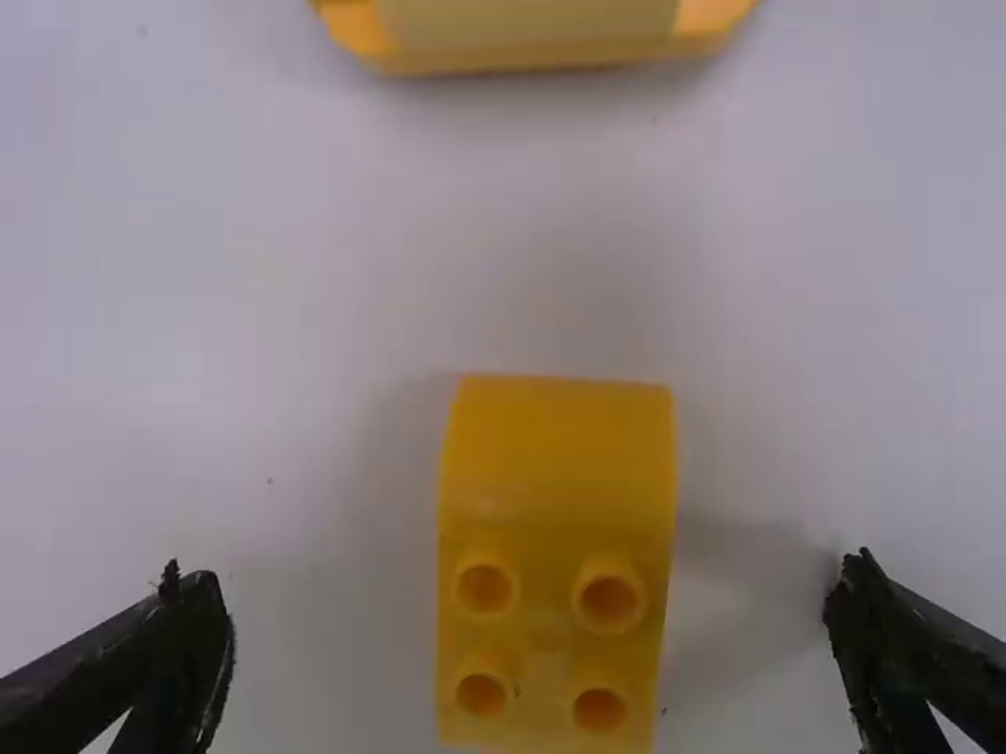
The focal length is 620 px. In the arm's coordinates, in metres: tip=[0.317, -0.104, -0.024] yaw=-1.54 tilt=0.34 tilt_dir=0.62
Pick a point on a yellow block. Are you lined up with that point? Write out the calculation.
Yellow block: pixel (558, 549)
Spot straight below the gripper: (519, 605)
Offset right in the image ≈ 0.007 m
Offset up in the image ≈ 0.016 m
Image right, in the arm's axes = (cos(yaw), sin(yaw)) = (cos(-1.54), sin(-1.54)) = (0.031, -1.000)
Image up, in the arm's axes = (-sin(yaw), cos(yaw)) = (1.000, 0.031)
Move = offset right × image right + offset up × image up = 0.007 × (0.031, -1.000) + 0.016 × (1.000, 0.031) = (0.016, -0.007) m
Target = tip + move = (0.317, -0.104) + (0.016, -0.007) = (0.333, -0.111) m
Distance to move = √(0.016² + (-0.007)²) = 0.017 m
Lined up (within 0.02 m)? 0.017 < 0.02, so yes
